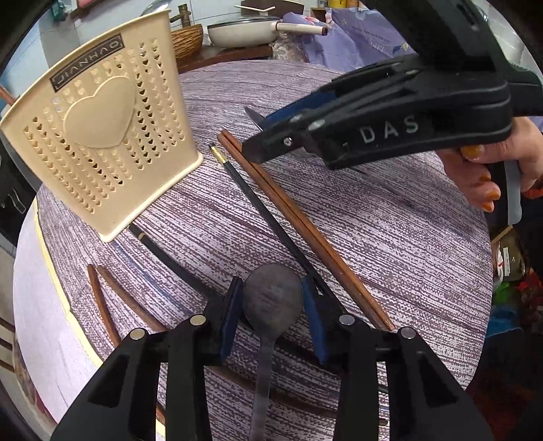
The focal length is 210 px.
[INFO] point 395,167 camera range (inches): 7
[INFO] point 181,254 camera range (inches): 6
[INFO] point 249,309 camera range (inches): 4
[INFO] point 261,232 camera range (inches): 6
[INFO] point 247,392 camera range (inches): 4
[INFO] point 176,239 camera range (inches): 6
